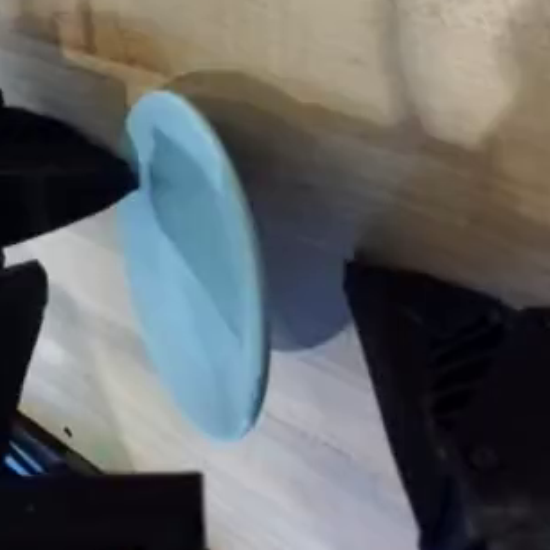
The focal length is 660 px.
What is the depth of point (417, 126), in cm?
17.1
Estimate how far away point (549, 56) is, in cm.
14.4
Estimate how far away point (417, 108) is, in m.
0.169
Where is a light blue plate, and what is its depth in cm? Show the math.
Pixel: (187, 220)
Edge pixels: (162, 92), (225, 439)
Size in the image = √((225 - 162)² + (439 - 92)²) = 353 px
Actual size ≈ 10.8 cm
Distance from the camera = focal length × actual size / size in the image = 660 × 10.8 / 353 = 20.2 cm
